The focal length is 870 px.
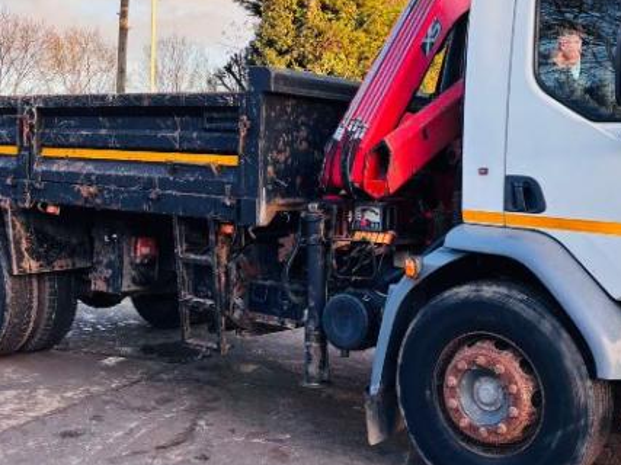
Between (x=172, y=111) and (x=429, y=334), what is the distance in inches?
85.6

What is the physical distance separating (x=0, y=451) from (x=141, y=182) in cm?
174

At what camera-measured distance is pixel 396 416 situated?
458cm

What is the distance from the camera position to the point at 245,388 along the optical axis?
6244mm

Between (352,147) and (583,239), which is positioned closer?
(583,239)

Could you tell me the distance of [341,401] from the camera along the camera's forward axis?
593cm

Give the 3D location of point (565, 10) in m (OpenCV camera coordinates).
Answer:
(1.18, -1.03, 3.91)

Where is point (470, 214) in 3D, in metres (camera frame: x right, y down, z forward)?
(0.78, -0.09, 4.20)

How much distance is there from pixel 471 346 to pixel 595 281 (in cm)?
67

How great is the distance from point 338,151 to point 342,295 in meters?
0.79

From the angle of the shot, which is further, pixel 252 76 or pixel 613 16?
pixel 252 76

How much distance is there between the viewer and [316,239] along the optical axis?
4902 millimetres

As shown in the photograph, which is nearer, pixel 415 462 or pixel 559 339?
pixel 559 339

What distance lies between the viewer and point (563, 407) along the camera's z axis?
384 cm

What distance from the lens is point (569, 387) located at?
150 inches

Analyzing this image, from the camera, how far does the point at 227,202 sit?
198 inches

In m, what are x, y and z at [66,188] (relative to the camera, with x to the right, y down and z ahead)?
(-1.67, -0.31, 6.11)

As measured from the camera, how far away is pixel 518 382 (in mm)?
3971

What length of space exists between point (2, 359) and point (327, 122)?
349 centimetres

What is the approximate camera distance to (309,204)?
16.3 ft

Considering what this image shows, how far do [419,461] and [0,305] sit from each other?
359cm

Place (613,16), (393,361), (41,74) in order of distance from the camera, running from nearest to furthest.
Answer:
1. (613,16)
2. (393,361)
3. (41,74)

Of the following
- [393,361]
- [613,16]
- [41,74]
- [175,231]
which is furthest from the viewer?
[41,74]
